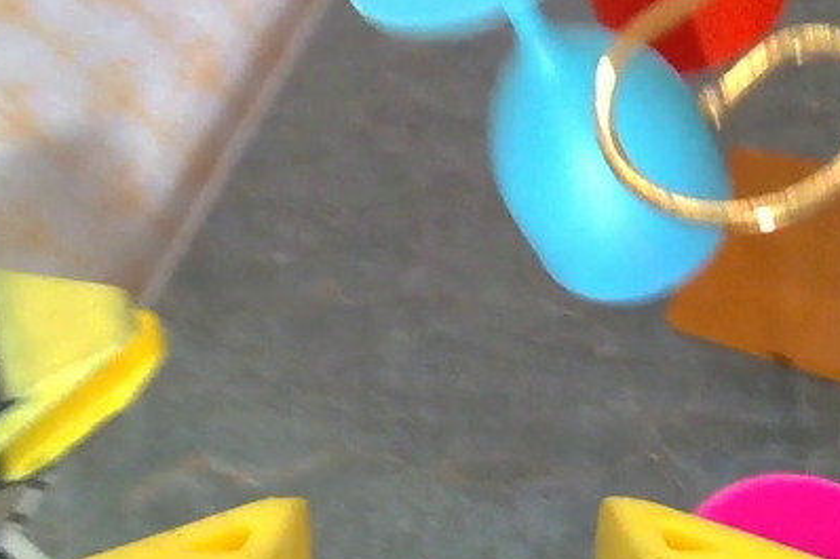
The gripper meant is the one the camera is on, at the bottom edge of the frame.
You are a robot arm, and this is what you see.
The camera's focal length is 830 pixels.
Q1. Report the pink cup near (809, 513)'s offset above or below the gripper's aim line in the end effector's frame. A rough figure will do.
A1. It's 6 in down in the gripper's frame.

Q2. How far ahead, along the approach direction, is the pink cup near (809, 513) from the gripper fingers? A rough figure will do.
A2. About 6 in.

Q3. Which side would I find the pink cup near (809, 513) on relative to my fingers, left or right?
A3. Hmm, right.

